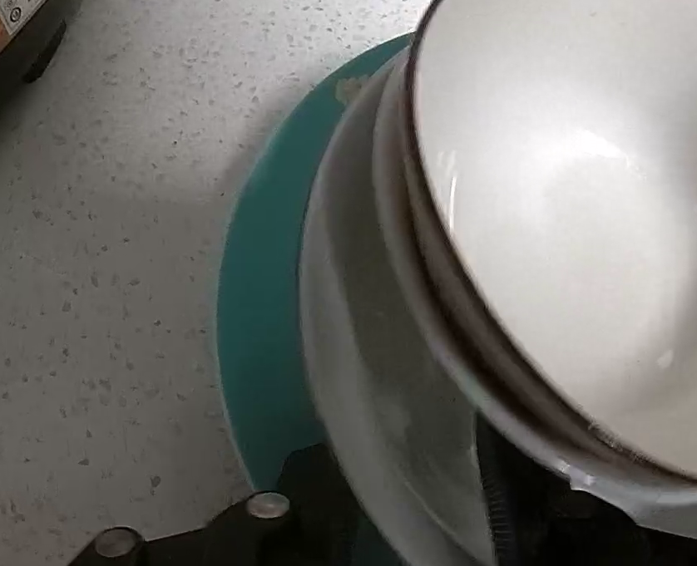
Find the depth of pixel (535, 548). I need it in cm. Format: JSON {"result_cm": 6.3}
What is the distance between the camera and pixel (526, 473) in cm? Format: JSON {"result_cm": 7.4}
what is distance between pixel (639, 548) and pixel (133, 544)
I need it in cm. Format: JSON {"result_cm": 7.5}
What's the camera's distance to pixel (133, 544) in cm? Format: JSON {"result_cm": 6.8}
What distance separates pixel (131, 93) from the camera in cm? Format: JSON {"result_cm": 17.6}
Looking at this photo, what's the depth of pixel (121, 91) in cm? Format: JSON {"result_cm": 17.6}
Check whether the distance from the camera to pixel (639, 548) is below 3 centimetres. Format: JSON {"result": false}
